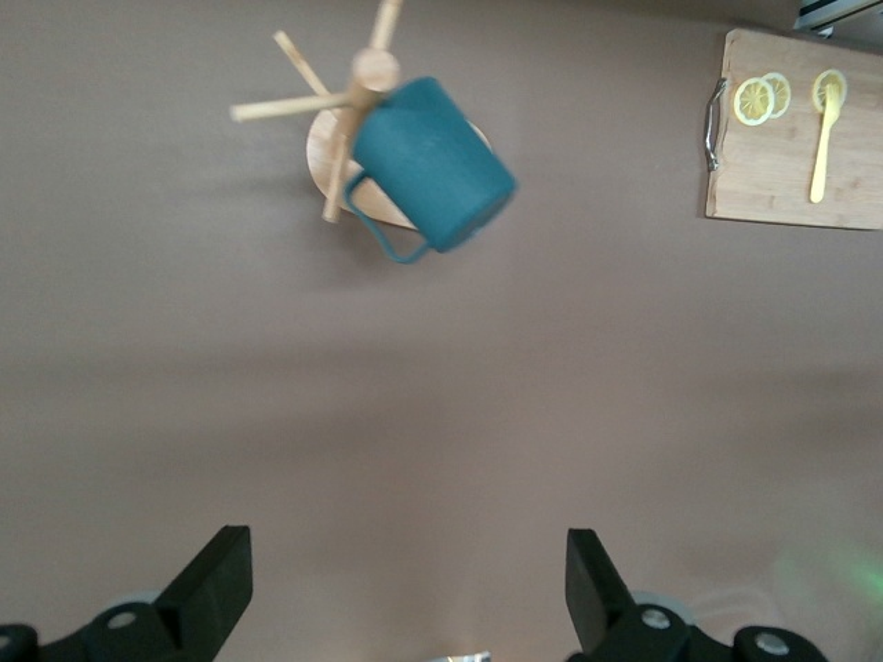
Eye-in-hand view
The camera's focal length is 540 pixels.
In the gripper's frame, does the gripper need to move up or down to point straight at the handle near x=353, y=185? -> up
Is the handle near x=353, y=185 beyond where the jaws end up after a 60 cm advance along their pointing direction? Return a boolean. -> false
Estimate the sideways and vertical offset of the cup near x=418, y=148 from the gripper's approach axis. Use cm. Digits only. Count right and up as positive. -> (-1, 17)
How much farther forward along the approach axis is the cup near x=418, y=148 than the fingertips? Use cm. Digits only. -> 20
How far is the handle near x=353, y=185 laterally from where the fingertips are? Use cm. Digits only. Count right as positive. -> -7
